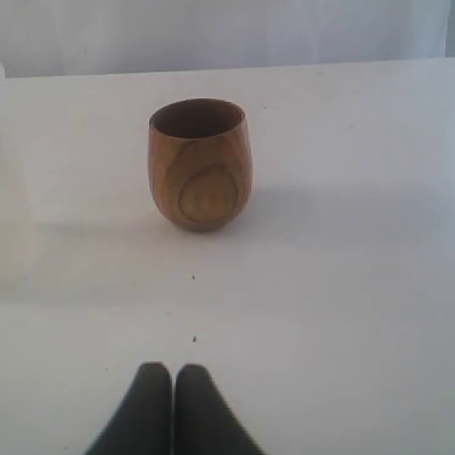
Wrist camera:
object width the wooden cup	8 centimeters
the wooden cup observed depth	42 centimeters
